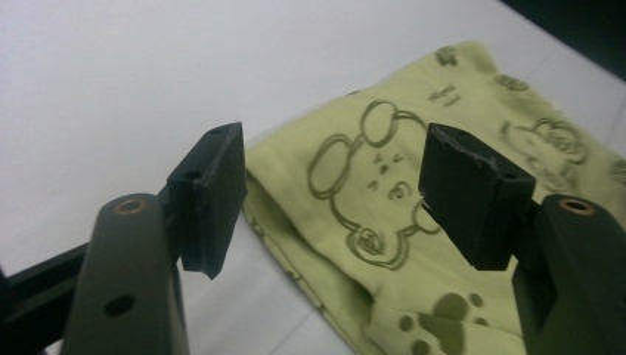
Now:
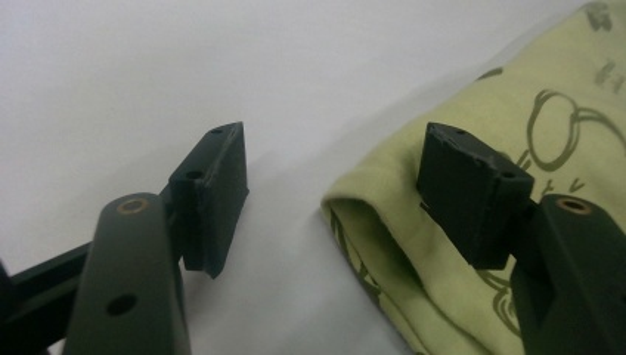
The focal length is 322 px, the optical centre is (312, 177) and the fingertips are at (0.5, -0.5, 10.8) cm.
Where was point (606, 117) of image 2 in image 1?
[417, 117]
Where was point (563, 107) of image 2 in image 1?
[387, 109]
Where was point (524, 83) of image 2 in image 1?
[367, 97]
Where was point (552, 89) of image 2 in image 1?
[384, 99]
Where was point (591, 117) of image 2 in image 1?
[407, 116]
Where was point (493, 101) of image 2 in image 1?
[340, 107]
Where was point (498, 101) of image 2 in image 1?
[343, 107]
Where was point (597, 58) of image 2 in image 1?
[439, 83]
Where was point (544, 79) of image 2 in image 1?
[383, 94]
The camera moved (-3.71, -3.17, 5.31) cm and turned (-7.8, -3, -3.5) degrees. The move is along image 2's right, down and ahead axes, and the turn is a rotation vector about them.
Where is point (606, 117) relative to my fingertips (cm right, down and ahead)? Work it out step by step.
Same point in image 1: (417, 117)
Lens distortion: small
With the camera's turn undone = (417, 117) rotated by (7.8, 3, 3.5) degrees = (445, 76)
Parallax in x = 445 - 606 = -161 px
Pixels from centre = 445 - 312 = 133 px
Depth = (focal length * move right - pixels from centre * move ahead) / parallax = (322 * (-3.71) - 133 * 5.31) / (-161) = (-1194.62 - 706.23) / (-161) = -1900.85 / (-161) = 11.8 cm
Right of the camera = (x - centre x) * depth / focal length = (606 - 312) * 11.8 / 322 = 10.8 cm
Down from the camera = (y - centre y) * depth / focal length = (117 - 177) * 11.8 / 322 = -2.2 cm
From the fingertips = (right, down, depth) - fingertips = (10.8, -2.2, 11.8) - (0.5, -0.5, 10.8) = (10.3, -1.7, 1.0) cm
Is that point where the fingertips would close? no
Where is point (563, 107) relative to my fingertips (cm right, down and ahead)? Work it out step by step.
Same point in image 1: (387, 109)
Lens distortion: small
With the camera's turn undone = (387, 109) rotated by (7.8, 3, 3.5) degrees = (414, 66)
Parallax in x = 414 - 563 = -149 px
Pixels from centre = 414 - 312 = 102 px
Depth = (focal length * move right - pixels from centre * move ahead) / parallax = (322 * (-3.71) - 102 * 5.31) / (-149) = (-1194.62 - 541.62) / (-149) = -1736.24 / (-149) = 11.7 cm
Right of the camera = (x - centre x) * depth / focal length = (563 - 312) * 11.7 / 322 = 9.1 cm
Down from the camera = (y - centre y) * depth / focal length = (107 - 177) * 11.7 / 322 = -2.5 cm
From the fingertips = (right, down, depth) - fingertips = (9.1, -2.5, 11.7) - (0.5, -0.5, 10.8) = (8.6, -2.0, 0.9) cm
Is that point where the fingertips would close? no
